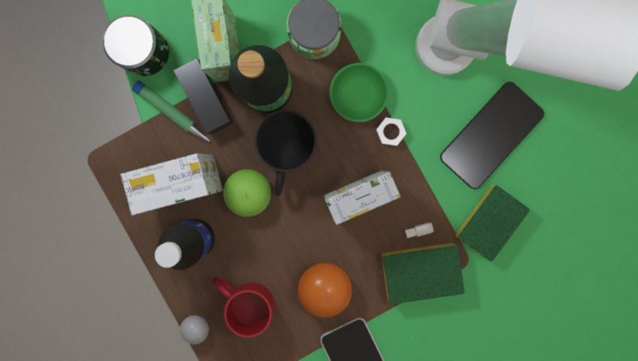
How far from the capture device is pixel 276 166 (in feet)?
4.089

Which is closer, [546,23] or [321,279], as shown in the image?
[546,23]

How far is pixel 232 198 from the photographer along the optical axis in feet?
3.909

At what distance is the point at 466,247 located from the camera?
1253mm

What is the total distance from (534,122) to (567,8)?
75.6 centimetres

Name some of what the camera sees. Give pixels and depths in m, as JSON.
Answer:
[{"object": "bowl", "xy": [359, 92], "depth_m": 1.244}, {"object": "bottle", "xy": [184, 244], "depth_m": 1.072}]

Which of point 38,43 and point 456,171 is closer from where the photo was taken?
point 456,171

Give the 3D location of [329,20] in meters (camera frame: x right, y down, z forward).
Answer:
(0.015, -0.222, 1.148)

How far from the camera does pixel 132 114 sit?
196.4cm

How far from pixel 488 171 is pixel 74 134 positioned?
1111mm

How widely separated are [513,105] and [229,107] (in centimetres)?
42.8

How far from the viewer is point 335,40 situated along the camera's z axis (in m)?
1.168

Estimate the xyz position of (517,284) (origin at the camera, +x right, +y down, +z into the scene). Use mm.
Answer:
(302, 158, 1254)

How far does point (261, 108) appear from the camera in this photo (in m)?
1.152

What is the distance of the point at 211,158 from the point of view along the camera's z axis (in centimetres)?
122.1

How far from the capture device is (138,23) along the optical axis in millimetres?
1137

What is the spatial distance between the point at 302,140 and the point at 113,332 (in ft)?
3.161
